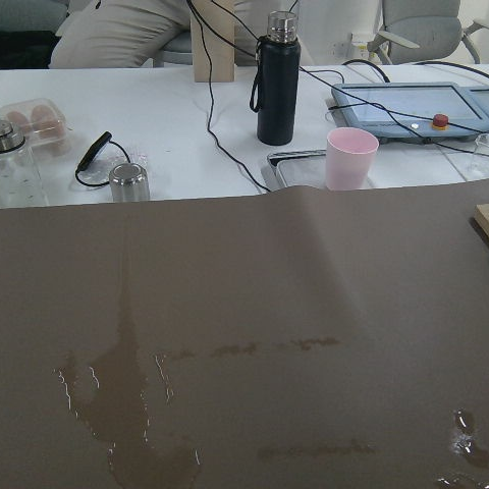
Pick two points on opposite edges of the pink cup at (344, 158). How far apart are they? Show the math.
Real size ≈ 6.7 cm
Edges: (326, 158), (373, 158)
Size in the image = 373 - 326 = 47 px
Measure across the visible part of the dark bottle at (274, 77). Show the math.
Real size ≈ 7.2 cm
Edges: (257, 76), (298, 80)
Size in the image = √((298 - 257)² + (80 - 76)²) = 41 px
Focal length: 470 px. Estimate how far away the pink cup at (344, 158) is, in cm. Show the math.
Distance = focal length × real size / size in the image = 470 × 6.7 / 47 = 67.0 cm
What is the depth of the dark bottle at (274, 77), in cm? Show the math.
Distance = focal length × real size / size in the image = 470 × 7.2 / 41 = 82.5 cm
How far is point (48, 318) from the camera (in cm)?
44.8
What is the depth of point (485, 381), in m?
0.42
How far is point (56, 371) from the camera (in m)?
0.41
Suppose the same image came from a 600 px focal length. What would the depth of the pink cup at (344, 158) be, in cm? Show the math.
Distance = focal length × real size / size in the image = 600 × 6.7 / 47 = 85.5 cm
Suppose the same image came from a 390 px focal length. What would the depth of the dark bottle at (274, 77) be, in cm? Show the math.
Distance = focal length × real size / size in the image = 390 × 7.2 / 41 = 68.5 cm
